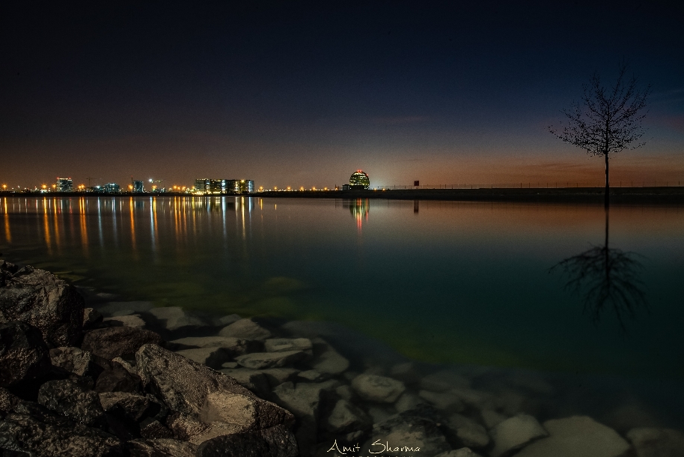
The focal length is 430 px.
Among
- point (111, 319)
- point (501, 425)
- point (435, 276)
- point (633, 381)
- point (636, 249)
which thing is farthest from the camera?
point (636, 249)

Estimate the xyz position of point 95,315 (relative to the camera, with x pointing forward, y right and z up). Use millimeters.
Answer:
(7133, -4073, -1431)

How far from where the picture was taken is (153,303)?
982cm

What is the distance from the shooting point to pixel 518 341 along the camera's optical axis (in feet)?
23.7

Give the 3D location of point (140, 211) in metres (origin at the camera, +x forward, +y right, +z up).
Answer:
(55.21, -25.75, 2.13)

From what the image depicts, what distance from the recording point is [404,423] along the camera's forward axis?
4.51 metres

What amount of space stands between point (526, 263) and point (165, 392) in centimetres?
1252

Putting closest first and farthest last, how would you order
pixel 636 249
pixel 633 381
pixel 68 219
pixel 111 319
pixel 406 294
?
pixel 633 381
pixel 111 319
pixel 406 294
pixel 636 249
pixel 68 219

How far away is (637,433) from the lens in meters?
4.38

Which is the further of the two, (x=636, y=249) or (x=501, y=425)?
(x=636, y=249)

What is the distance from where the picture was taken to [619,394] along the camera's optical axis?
5.30 meters

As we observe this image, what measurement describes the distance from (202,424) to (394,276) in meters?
8.87

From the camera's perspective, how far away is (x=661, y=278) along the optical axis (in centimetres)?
1144

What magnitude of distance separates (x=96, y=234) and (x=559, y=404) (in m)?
26.0

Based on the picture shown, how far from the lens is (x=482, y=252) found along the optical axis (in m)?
16.6

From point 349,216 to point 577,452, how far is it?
1421 inches

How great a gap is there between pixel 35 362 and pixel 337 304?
616 cm

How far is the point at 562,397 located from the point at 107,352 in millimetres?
6045

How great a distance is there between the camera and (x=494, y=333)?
7.66 m

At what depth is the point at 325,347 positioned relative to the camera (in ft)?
22.6

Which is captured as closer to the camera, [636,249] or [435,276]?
[435,276]

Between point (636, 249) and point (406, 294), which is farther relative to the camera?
point (636, 249)

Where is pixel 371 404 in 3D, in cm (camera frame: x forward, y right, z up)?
(504, 35, -207)
